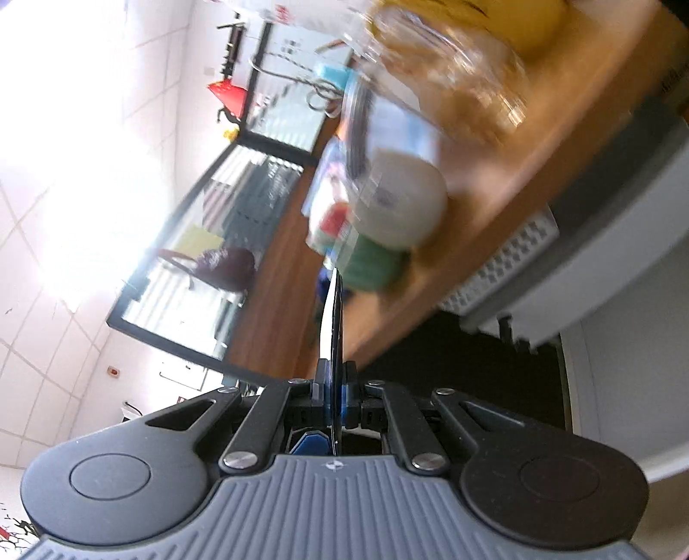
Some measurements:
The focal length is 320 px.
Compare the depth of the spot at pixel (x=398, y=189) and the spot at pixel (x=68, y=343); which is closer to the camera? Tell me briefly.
The spot at pixel (x=398, y=189), by the look of it.
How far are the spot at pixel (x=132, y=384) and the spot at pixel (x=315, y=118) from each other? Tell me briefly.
Around 126.6 inches.
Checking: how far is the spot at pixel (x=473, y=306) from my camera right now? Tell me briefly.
16.5 inches or so.
